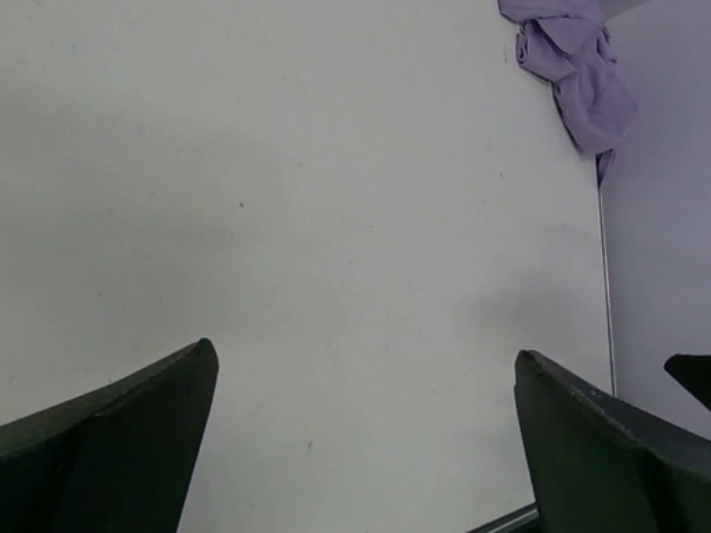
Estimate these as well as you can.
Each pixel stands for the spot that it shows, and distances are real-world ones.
the spot at (87, 106) / the spot at (518, 171) distance: 19 inches
the spot at (11, 236) distance from lens: 11 inches
the spot at (590, 10) rearward offset from the spot at (518, 171): 4 inches
